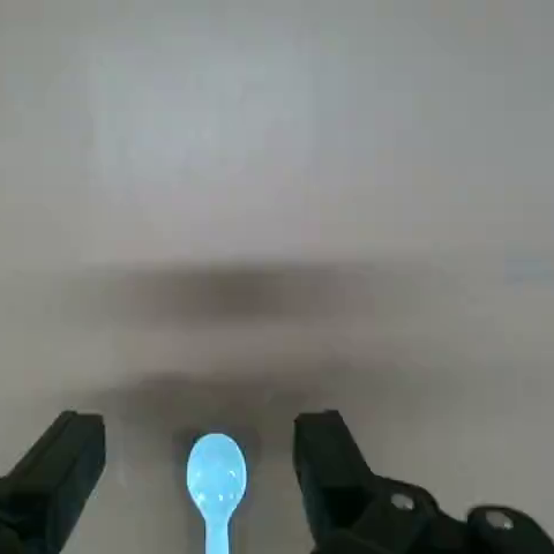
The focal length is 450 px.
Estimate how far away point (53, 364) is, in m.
0.241
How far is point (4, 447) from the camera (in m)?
0.251
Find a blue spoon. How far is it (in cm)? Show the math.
Position in the image: (217, 473)
Endpoints: (188, 493), (245, 493)
Size in the image = 245 − 188 = 57 px
Real size ≈ 3.1 cm
Depth = focal length × real size ÷ size in the image = 450 × 3.1 ÷ 57 = 24.5 cm
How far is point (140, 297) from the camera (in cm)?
23.4
